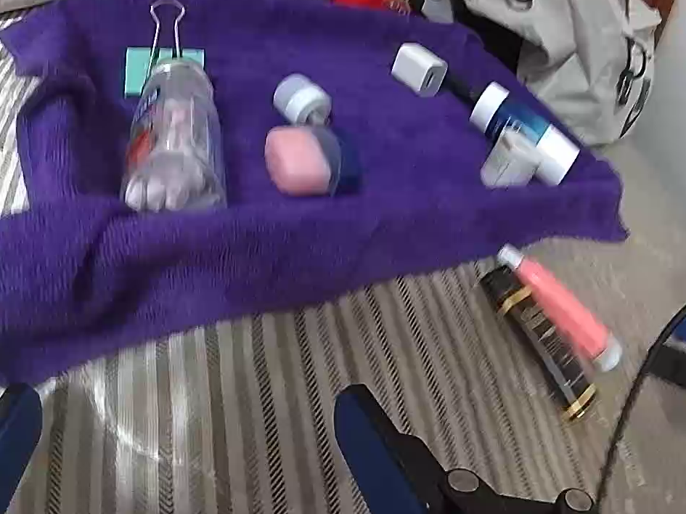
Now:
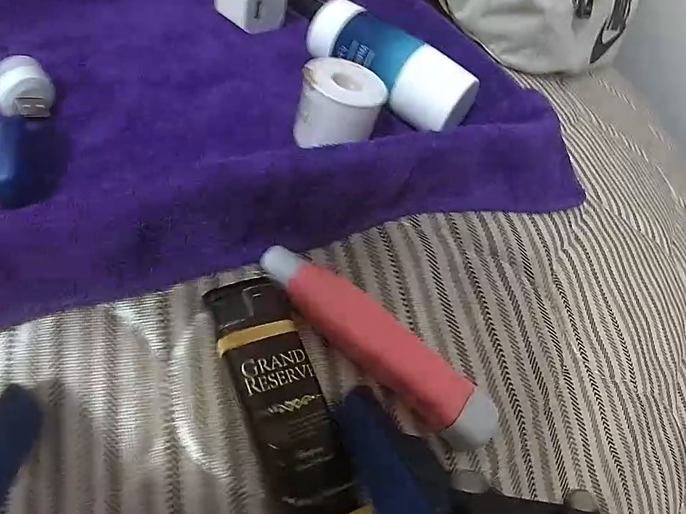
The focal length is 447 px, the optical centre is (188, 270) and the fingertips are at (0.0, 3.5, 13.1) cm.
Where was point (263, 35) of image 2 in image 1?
[428, 99]
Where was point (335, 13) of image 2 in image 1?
[494, 93]
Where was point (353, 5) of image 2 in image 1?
[504, 89]
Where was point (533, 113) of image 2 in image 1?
[606, 177]
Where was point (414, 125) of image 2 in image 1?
[543, 177]
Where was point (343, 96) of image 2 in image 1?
[527, 155]
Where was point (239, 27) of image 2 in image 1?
[412, 89]
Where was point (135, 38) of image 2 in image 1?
[345, 82]
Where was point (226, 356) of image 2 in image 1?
[509, 313]
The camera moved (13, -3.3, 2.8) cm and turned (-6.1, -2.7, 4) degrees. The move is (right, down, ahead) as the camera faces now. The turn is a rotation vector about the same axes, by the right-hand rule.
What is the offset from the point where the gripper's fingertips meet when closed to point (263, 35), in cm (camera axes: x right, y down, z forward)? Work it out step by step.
Same point in image 1: (428, 99)
Lens distortion: too large to triangulate
Depth by eye ≈ 21.1 cm
Right of the camera ≈ 4.0 cm
Down from the camera ≈ -12.5 cm
Offset = (right, down, depth) − fingertips = (4.0, -12.5, 21.1) − (0.0, 3.5, 13.1) = (4.0, -16.0, 8.0) cm
Would closing now pinch that exact spot? no
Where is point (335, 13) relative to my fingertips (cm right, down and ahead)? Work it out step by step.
Same point in image 1: (494, 93)
Lens distortion: too large to triangulate
Depth by eye ≈ 16.7 cm
Right of the camera ≈ 6.6 cm
Down from the camera ≈ -11.4 cm
Offset = (right, down, depth) − fingertips = (6.6, -11.4, 16.7) − (0.0, 3.5, 13.1) = (6.6, -14.9, 3.6) cm
Would closing now pinch that exact spot? no
